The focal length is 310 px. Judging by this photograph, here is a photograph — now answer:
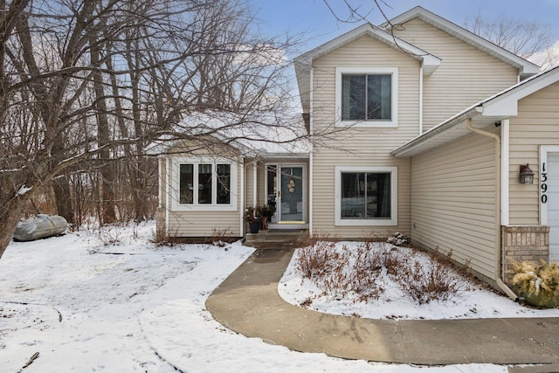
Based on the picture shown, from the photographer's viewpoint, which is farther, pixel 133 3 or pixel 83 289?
pixel 83 289

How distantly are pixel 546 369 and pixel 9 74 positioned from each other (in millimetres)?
6331

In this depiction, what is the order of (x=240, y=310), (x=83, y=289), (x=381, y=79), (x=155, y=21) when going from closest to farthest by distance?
(x=155, y=21) → (x=240, y=310) → (x=83, y=289) → (x=381, y=79)

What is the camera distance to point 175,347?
11.6 feet

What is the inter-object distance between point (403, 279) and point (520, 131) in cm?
308

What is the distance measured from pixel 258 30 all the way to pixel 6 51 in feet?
10.1

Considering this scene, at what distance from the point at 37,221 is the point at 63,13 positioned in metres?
9.98

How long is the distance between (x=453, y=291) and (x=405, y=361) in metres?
2.09

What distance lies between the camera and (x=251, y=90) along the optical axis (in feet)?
16.6

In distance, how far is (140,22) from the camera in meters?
3.87

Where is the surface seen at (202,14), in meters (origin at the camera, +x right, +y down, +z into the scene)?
(-0.99, -2.19, 3.97)

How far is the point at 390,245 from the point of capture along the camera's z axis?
8.72 metres

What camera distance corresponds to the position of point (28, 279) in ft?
21.5

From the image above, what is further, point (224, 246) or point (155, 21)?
point (224, 246)

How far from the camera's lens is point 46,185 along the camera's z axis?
4285mm

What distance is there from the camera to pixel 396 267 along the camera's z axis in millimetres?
5898

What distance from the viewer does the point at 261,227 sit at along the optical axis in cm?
1086

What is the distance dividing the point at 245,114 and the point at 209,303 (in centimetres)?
298

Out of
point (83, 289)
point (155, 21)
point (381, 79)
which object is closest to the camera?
point (155, 21)

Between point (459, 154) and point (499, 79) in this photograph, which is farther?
point (499, 79)

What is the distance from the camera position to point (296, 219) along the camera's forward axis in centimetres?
1136

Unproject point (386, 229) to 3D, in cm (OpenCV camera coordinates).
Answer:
(328, 131, 955)

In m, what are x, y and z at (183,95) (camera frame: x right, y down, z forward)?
(-1.33, -1.27, 4.34)
